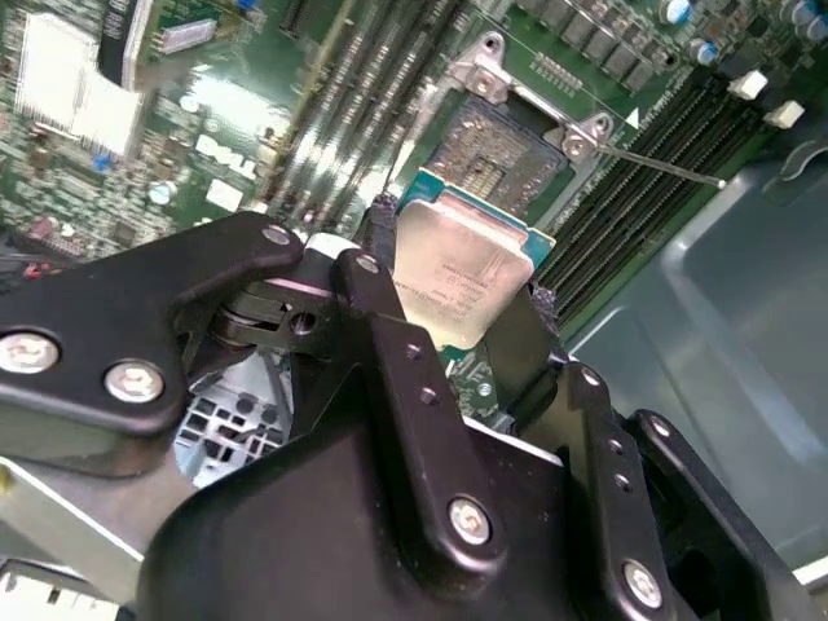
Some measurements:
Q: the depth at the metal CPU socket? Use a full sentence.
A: The camera is separated from the metal CPU socket by 145 mm.
